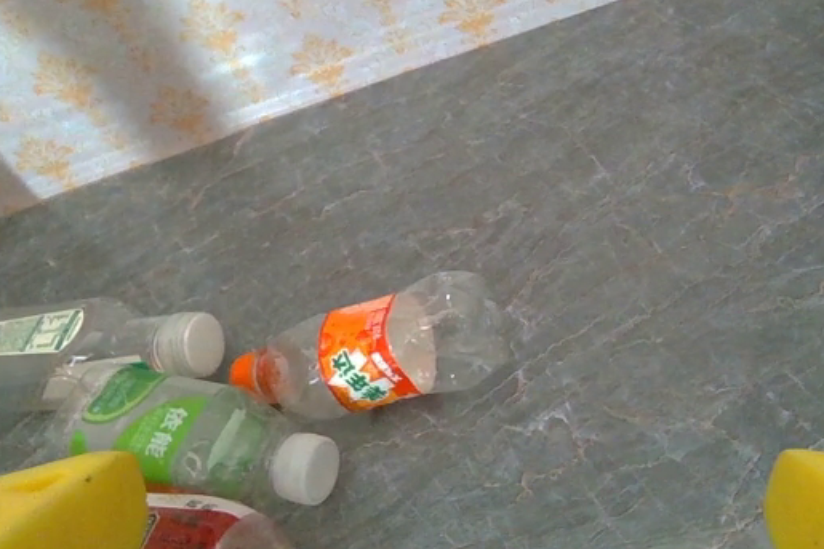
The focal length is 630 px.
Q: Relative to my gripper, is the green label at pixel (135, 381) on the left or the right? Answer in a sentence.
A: Relative to my fingers, the green label at pixel (135, 381) is on my left.
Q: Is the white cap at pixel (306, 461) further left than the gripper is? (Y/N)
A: Y
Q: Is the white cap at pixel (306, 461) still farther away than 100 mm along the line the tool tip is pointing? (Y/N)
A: Y
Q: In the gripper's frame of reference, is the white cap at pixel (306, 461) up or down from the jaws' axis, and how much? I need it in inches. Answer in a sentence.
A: For the arm to point straight at the white cap at pixel (306, 461), its up/down shift in gripper coordinates is 5.8 in down.
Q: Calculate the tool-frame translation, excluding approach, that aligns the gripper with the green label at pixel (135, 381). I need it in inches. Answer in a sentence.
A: To line the gripper up with the green label at pixel (135, 381) in its own frame, it should move 6.8 in to the left and 5.6 in down.
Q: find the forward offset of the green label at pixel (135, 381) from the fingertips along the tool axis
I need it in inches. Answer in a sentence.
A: The fingertips would draw level with the green label at pixel (135, 381) after a forward move of 8.0 in.
